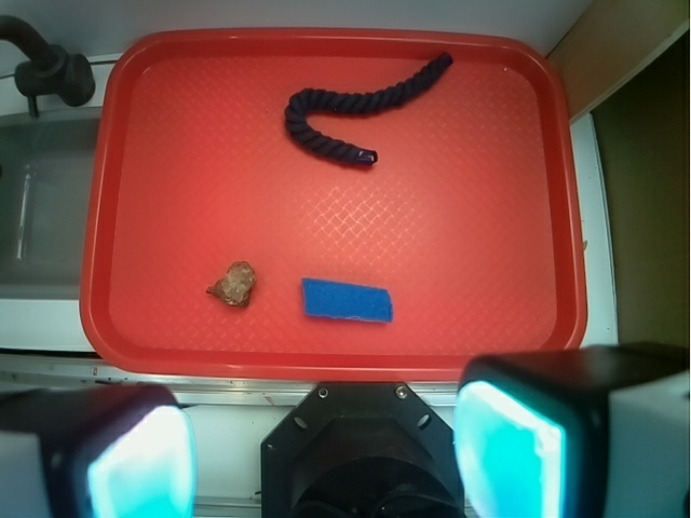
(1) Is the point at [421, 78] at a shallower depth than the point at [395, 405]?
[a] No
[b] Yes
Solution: [a]
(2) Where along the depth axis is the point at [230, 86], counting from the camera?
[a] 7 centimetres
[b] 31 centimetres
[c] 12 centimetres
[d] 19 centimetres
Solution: [b]
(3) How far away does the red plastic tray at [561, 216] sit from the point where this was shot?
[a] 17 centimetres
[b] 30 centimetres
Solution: [b]
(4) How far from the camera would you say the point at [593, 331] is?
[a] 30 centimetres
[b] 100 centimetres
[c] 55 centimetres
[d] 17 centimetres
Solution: [a]
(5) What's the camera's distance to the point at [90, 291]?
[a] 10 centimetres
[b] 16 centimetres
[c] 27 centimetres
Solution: [c]
